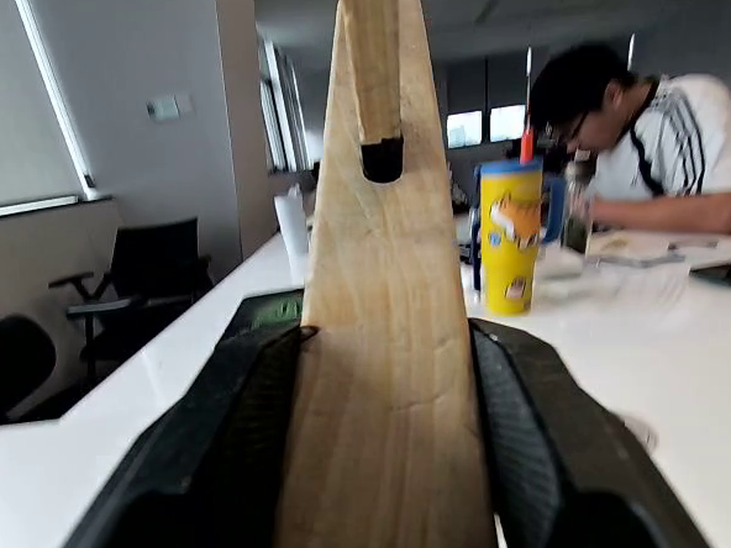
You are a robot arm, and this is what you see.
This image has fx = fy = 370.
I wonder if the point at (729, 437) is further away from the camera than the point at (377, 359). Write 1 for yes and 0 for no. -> 1
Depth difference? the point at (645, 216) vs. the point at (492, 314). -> Relative to the point at (492, 314), the point at (645, 216) is further back by 28.6 cm.
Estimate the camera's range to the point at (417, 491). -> From where the picture was taken, the point at (417, 491) is about 6.6 cm away.
